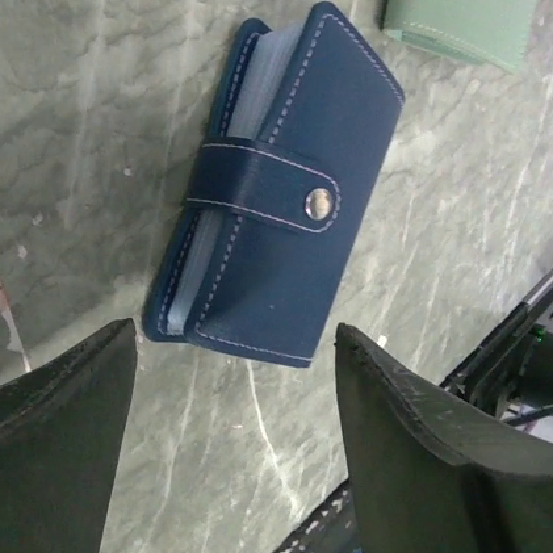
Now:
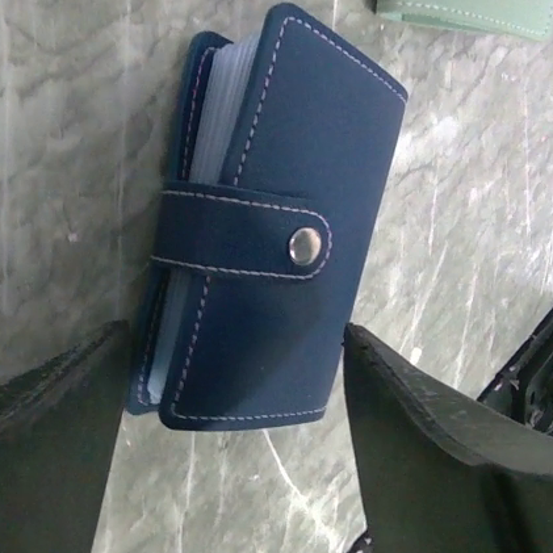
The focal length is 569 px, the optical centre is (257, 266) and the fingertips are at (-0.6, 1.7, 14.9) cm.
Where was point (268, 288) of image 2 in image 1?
[285, 235]
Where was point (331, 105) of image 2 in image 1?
[349, 94]
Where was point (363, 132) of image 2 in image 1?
[370, 121]
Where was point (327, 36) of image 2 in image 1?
[354, 35]
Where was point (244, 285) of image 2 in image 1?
[268, 229]
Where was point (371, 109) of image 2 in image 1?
[377, 104]
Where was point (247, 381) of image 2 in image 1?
[257, 315]
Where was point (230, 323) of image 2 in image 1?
[250, 262]
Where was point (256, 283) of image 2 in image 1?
[277, 228]
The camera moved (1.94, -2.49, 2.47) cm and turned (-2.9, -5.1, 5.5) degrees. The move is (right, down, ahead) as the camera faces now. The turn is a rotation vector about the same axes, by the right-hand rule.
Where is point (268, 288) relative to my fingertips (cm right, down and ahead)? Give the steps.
In image 1: (285, 235)
Lens distortion: small
Corrected for the turn = (285, 235) rotated by (2.9, 5.1, -5.5) degrees = (332, 201)
Shift in y = 201 - 288 = -87 px
Pixels from centre = 201 - 266 = -65 px
Depth = (focal length · move down - pixels from centre · move ahead) / shift = (569 · (-2.49) - (-65) · 2.47) / (-87) = (-1416.81 - (-160.55)) / (-87) = -1256.26 / (-87) = 14.4 cm
Right of the camera = (x - centre x) · depth / focal length = (268 - 257) · 14.4 / 569 = 0.3 cm
Down from the camera = (y - centre y) · depth / focal length = (288 - 266) · 14.4 / 569 = 0.6 cm
Offset = (right, down, depth) - fingertips = (0.3, 0.6, 14.4) - (-0.6, 1.7, 14.9) = (0.9, -1.1, -0.5) cm
If I closed now, would that point be between the fingertips? maybe
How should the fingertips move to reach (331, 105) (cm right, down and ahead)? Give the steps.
In image 1: (349, 94)
Lens distortion: small
Corrected for the turn = (349, 94) rotated by (2.9, 5.1, -5.5) degrees = (385, 48)
Shift in y = 48 - 105 = -57 px
Pixels from centre = 48 - 266 = -218 px
Depth = (focal length · move down - pixels from centre · move ahead) / shift = (569 · (-2.49) - (-218) · 2.47) / (-57) = (-1416.81 - (-538.46)) / (-57) = -878.35 / (-57) = 15.4 cm
Right of the camera = (x - centre x) · depth / focal length = (331 - 257) · 15.4 / 569 = 2.0 cm
Down from the camera = (y - centre y) · depth / focal length = (105 - 266) · 15.4 / 569 = -4.4 cm
Offset = (right, down, depth) - fingertips = (2.0, -4.4, 15.4) - (-0.6, 1.7, 14.9) = (2.6, -6.1, 0.5) cm
If I closed now, would that point be between the fingertips? no
